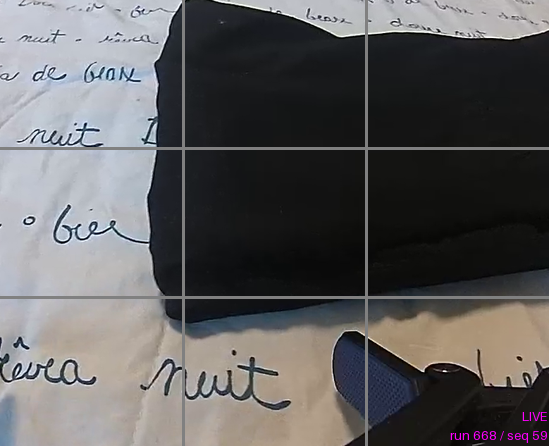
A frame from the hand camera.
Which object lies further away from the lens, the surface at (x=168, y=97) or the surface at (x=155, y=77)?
The surface at (x=155, y=77)

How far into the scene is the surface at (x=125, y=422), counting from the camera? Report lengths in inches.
5.8 in

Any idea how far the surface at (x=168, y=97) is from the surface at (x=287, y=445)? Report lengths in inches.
7.4 in

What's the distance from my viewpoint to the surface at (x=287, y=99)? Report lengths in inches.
10.3 in

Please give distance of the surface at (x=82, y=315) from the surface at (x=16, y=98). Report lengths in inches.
6.9 in

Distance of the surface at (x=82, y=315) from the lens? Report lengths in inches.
6.9 in

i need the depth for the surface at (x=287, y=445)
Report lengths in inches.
5.8 in

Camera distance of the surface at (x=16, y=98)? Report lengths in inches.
11.1 in

